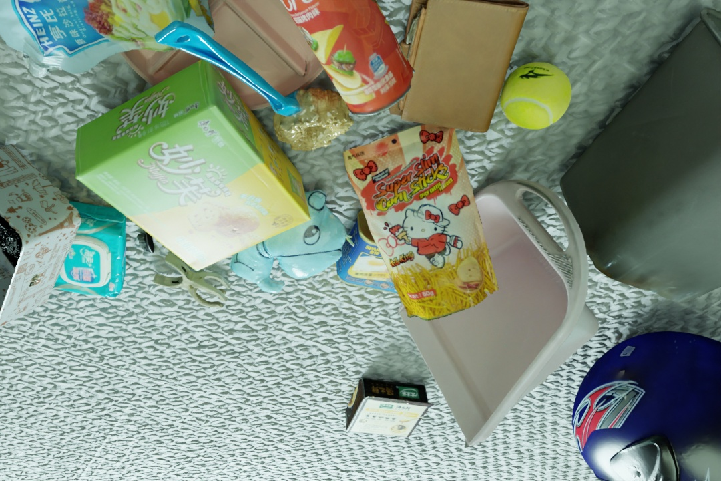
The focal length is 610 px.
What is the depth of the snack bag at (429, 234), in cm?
68.3
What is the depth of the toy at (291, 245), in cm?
75.4
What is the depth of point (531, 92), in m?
0.578
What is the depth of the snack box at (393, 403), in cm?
101.4
